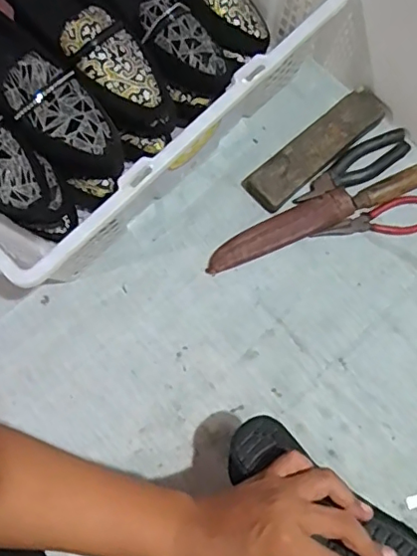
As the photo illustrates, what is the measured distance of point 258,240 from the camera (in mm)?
695

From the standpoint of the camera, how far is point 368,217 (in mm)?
707

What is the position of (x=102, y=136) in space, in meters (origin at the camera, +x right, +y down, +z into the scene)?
(-0.113, -0.150, 0.589)

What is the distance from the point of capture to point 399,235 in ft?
2.31

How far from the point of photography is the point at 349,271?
0.70 m

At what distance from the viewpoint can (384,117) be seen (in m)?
0.73

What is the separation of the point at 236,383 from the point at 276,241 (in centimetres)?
18.1

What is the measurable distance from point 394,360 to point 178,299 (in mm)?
270

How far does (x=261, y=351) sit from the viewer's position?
2.216ft

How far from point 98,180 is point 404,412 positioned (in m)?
0.46

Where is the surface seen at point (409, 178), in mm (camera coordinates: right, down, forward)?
(252, -125, 692)

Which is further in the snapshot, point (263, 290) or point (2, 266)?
point (263, 290)

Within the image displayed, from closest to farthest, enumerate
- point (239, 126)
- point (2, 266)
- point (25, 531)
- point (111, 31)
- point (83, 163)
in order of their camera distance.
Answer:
point (25, 531)
point (2, 266)
point (111, 31)
point (83, 163)
point (239, 126)

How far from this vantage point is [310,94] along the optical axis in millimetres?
740

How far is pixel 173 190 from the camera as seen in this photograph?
72.4cm

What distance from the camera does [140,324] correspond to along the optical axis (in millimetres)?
686

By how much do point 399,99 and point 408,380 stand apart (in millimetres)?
355

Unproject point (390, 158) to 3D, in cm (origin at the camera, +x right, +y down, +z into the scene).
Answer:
(24.0, -15.7, 72.5)

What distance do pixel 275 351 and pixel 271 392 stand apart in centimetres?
4.8

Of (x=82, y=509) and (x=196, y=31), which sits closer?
(x=82, y=509)

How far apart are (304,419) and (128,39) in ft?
1.57

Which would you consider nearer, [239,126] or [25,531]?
[25,531]

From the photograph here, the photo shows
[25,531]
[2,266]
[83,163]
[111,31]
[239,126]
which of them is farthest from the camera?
[239,126]
